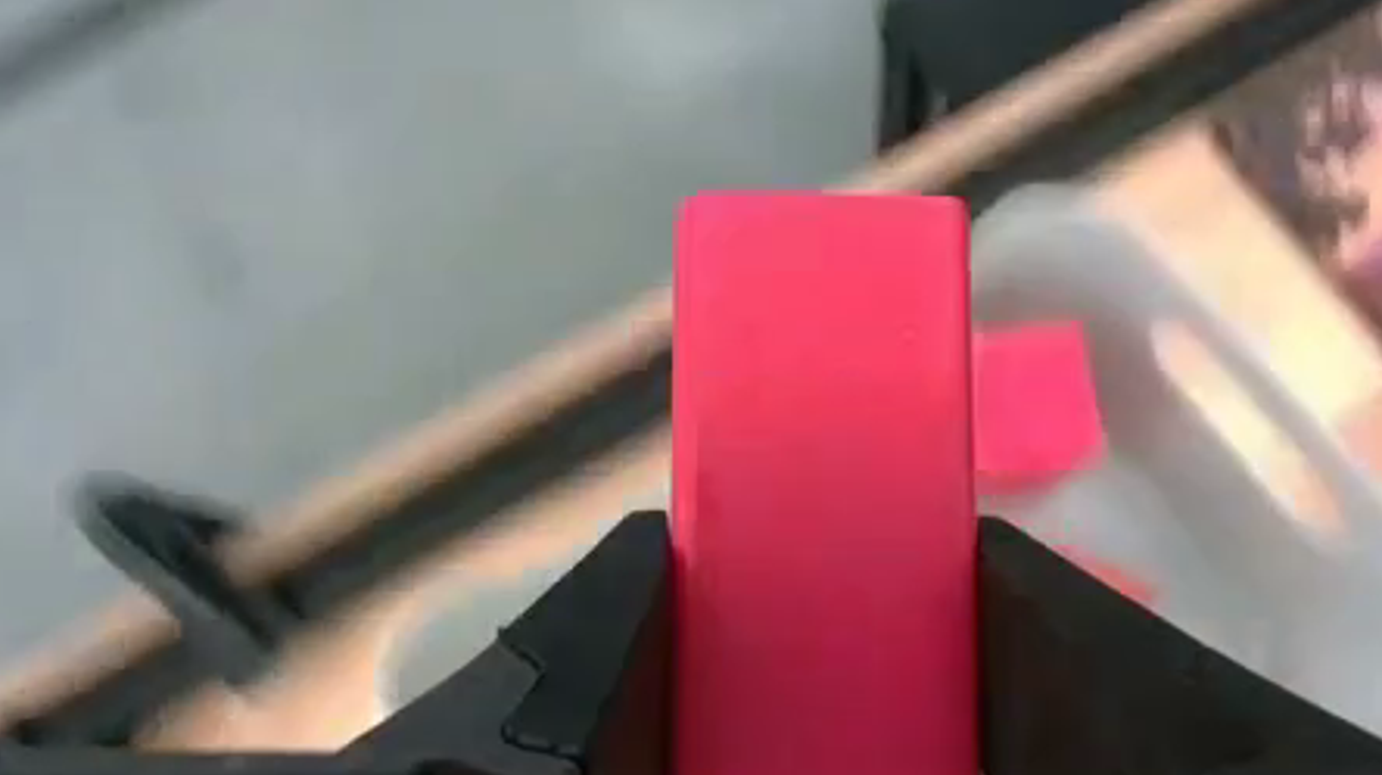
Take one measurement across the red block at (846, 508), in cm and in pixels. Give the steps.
Physical size ≈ 2.9 cm
Endpoints: (672, 507), (971, 509)
Size in the image = √((971 − 672)² + (509 − 507)²) = 299 px
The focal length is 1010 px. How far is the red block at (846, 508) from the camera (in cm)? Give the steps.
Distance from the camera = focal length × physical size / size in the image = 1010 × 2.9 / 299 = 9.8 cm
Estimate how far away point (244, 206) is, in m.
1.280
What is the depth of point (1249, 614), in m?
0.262
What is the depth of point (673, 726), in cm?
9.3
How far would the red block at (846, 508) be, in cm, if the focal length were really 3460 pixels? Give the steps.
Distance from the camera = focal length × physical size / size in the image = 3460 × 2.9 / 299 = 33.6 cm
